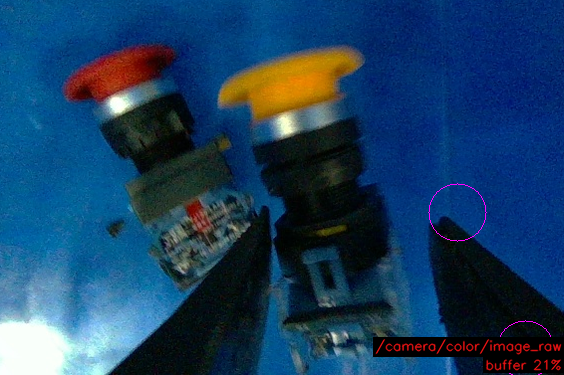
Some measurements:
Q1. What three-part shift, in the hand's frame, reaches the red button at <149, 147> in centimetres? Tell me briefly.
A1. It needs 5.9 cm left, 0.7 cm up and 2.8 cm forward.

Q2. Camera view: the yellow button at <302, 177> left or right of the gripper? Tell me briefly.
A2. Should be left.

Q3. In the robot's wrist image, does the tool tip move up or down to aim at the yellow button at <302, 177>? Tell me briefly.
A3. It's up.

